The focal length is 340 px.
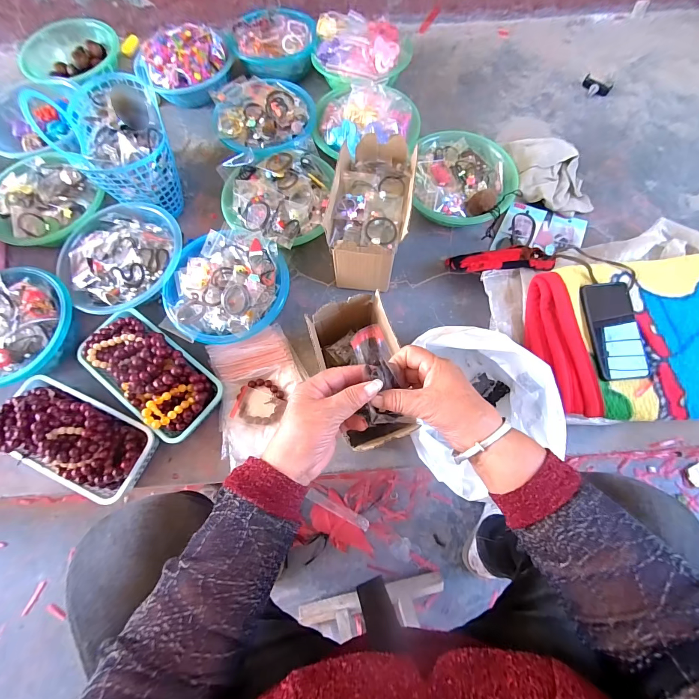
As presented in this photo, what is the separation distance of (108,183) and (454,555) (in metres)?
1.011

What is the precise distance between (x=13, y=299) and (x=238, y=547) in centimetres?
64.7

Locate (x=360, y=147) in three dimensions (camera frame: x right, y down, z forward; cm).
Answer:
(2.0, -36.2, 60.1)

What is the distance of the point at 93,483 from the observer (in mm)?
543

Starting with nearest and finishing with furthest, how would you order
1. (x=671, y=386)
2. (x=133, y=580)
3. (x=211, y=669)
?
(x=211, y=669) → (x=133, y=580) → (x=671, y=386)

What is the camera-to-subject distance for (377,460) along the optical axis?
1.947ft

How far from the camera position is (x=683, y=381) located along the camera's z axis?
54.9 centimetres

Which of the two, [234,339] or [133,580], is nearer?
[133,580]

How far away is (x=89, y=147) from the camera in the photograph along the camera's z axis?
656 millimetres

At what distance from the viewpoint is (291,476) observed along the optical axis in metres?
0.288

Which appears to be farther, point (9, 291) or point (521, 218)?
point (521, 218)

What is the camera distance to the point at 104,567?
0.959 ft

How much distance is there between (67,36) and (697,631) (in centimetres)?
156.2

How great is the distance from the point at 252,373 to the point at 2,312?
17.44 inches

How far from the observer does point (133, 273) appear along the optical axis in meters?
0.625

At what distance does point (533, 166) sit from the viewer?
73.5 cm

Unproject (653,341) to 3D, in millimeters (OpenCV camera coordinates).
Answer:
(510, -14, 563)

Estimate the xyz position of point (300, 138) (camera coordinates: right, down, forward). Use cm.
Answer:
(-10.3, -43.9, 70.0)

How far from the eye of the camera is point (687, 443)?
605 mm

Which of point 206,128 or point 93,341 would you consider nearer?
point 93,341

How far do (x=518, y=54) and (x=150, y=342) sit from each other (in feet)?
3.951

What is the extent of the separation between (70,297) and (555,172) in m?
1.016

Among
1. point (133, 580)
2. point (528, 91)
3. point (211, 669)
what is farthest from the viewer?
point (528, 91)
